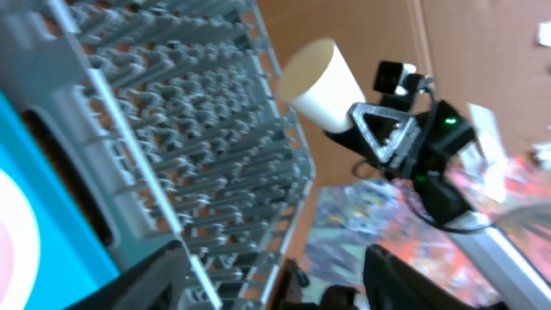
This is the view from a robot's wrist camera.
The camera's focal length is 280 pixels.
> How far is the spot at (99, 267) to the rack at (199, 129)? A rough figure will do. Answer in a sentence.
The real-world distance between the spot at (99, 267) and the rack at (199, 129) is approximately 249 mm.
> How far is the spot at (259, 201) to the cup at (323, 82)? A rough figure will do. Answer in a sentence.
The real-world distance between the spot at (259, 201) and the cup at (323, 82) is approximately 340 mm.
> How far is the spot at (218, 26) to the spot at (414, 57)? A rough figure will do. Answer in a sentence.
The real-world distance between the spot at (218, 26) and the spot at (414, 57) is approximately 616 mm.
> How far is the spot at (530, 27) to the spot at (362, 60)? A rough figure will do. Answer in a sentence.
The real-world distance between the spot at (530, 27) and the spot at (362, 60) is approximately 440 mm.
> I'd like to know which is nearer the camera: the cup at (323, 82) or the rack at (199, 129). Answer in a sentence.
Between the cup at (323, 82) and the rack at (199, 129), the one that comes first in depth is the cup.
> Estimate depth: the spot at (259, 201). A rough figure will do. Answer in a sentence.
The depth at the spot at (259, 201) is 561 mm.
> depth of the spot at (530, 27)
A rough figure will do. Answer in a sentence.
In this image, the depth of the spot at (530, 27) is roughly 751 mm.
